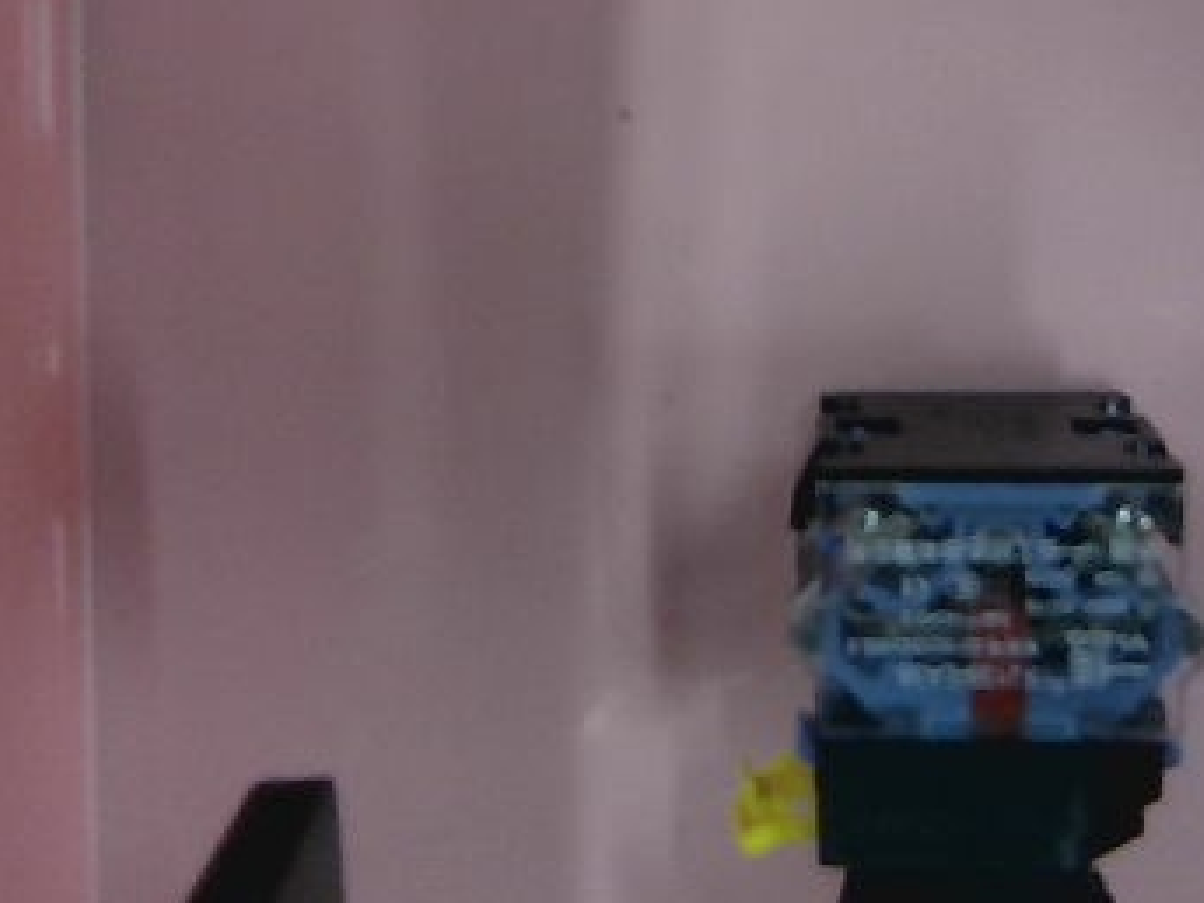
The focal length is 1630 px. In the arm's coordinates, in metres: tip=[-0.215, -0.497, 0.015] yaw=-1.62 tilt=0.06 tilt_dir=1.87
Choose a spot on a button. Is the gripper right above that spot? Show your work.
Button: pixel (995, 659)
Going straight down, the gripper lands at: (824, 807)
Error right in the image ≈ 0.015 m
Error up in the image ≈ 0.023 m
Image right, in the arm's axes = (cos(yaw), sin(yaw)) = (cos(-1.62), sin(-1.62)) = (-0.049, -0.999)
Image up, in the arm's axes = (-sin(yaw), cos(yaw)) = (0.999, -0.049)
Move = error right * image right + error up * image up = 0.015 * (-0.049, -0.999) + 0.023 * (0.999, -0.049) = (0.022, -0.016) m
Goal = tip + move = (-0.215, -0.497) + (0.022, -0.016) = (-0.193, -0.513) m
Length of the move = sqrt(0.022^2 + (-0.016)^2) = 0.027 m
Lined up (within 0.02 m)? 0.027 >= 0.02, so no
